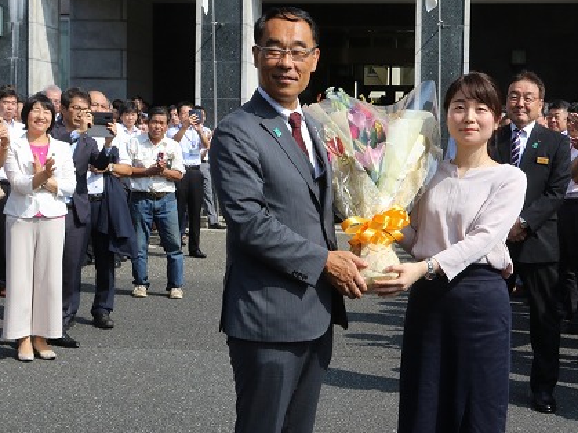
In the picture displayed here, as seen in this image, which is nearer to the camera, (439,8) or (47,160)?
(47,160)

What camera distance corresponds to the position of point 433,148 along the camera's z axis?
4.38 m

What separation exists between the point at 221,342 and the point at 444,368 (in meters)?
4.65

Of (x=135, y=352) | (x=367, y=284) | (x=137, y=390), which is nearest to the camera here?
(x=367, y=284)

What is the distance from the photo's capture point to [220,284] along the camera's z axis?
12205 millimetres

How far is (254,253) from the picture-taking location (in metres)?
3.82

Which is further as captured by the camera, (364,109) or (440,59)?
(440,59)

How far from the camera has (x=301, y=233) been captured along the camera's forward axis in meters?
3.94

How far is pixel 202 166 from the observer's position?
15871 mm

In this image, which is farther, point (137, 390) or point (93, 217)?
point (93, 217)

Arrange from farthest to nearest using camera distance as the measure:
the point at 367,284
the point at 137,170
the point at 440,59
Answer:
1. the point at 440,59
2. the point at 137,170
3. the point at 367,284

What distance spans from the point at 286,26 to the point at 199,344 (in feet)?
17.4

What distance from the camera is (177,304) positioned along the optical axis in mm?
10907

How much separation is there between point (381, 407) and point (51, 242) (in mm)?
3190

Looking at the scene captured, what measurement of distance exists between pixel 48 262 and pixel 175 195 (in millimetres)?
4247

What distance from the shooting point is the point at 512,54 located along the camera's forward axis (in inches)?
942

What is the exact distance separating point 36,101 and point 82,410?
9.47 feet

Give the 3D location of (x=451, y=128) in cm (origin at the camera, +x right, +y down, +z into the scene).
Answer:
(70, -38, 453)

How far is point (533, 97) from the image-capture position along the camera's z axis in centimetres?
687

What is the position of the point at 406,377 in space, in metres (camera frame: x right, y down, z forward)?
(0.50, 0.69, 4.51)

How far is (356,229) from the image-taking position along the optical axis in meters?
4.12

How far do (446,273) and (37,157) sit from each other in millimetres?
4990

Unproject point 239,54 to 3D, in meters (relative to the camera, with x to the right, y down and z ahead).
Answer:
(-0.83, -2.71, 17.63)
